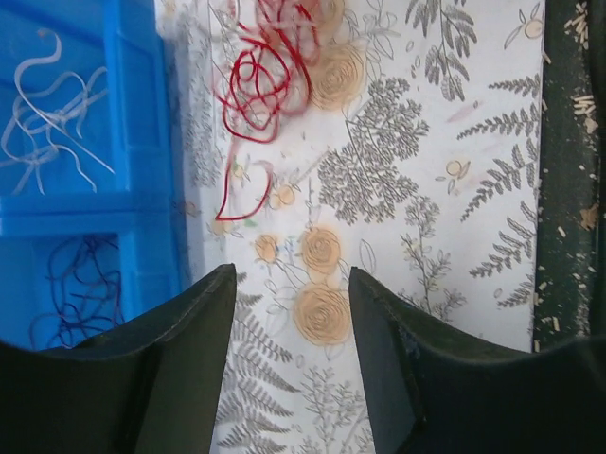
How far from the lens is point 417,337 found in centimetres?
7.9

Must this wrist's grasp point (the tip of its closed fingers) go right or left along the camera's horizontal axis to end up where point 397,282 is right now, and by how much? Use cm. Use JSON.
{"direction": "right", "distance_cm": 5.9}

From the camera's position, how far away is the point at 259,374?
0.258m

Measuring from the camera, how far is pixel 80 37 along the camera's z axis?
27.7 centimetres

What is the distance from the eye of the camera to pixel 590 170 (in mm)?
176

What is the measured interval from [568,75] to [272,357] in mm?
232

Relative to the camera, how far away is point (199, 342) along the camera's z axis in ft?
0.318

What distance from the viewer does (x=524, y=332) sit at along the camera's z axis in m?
0.182

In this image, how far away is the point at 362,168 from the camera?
0.218 metres

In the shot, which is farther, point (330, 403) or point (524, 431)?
point (330, 403)

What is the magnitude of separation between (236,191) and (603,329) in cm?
21.9

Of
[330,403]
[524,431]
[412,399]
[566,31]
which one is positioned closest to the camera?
[524,431]

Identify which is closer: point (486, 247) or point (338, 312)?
point (486, 247)

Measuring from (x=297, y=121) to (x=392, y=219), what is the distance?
87mm

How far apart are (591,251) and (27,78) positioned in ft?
1.472

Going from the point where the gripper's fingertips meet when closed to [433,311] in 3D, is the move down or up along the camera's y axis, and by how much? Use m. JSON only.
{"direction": "down", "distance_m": 0.026}

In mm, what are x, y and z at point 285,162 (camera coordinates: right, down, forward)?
(-7, -44, 242)

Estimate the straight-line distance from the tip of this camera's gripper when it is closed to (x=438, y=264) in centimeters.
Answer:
9.4

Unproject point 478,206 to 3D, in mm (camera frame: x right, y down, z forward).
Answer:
(94, -12, 190)

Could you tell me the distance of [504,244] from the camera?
185mm

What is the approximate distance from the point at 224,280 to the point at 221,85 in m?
0.183

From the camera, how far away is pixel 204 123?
0.272m

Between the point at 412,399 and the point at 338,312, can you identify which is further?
the point at 338,312

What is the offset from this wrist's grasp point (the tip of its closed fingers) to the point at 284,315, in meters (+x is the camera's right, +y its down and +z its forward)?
(-0.006, 0.039, 0.098)

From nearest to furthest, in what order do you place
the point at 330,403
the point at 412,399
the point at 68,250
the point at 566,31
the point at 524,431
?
1. the point at 524,431
2. the point at 412,399
3. the point at 566,31
4. the point at 330,403
5. the point at 68,250

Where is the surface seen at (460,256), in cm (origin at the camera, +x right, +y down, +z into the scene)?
(8.7, 1.4, 19.5)

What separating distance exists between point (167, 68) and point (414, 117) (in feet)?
0.646
